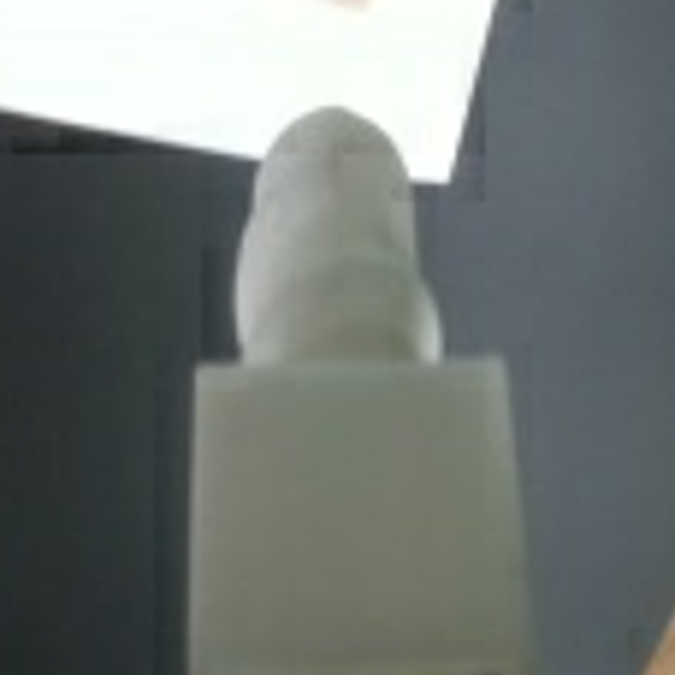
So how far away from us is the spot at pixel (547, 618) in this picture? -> Its depth is about 37.0 cm.
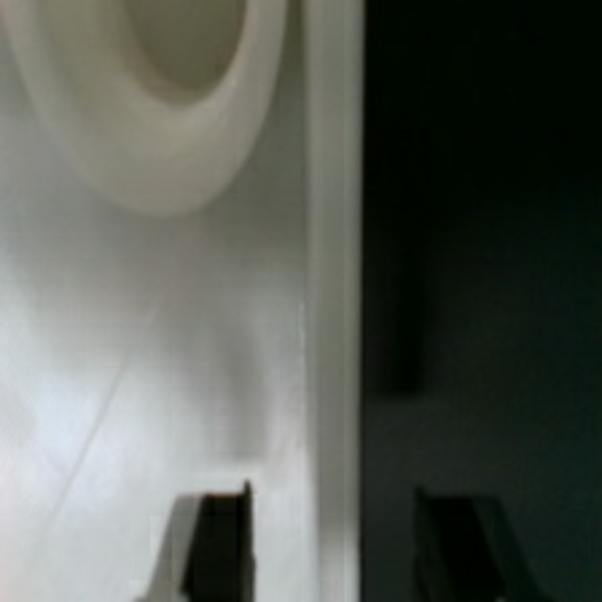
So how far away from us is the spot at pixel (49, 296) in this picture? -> Its depth is about 8.7 cm.
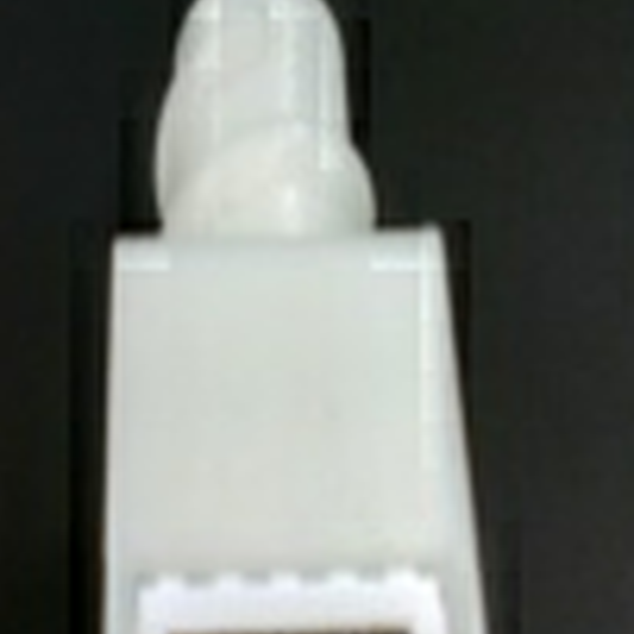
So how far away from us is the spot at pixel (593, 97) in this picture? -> Its depth is about 13.8 cm.
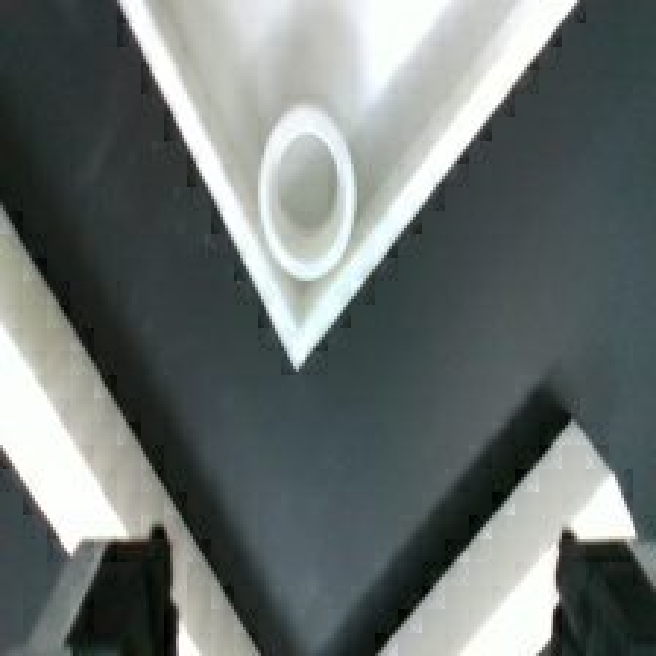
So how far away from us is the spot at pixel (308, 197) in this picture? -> Its depth is about 18.0 cm.
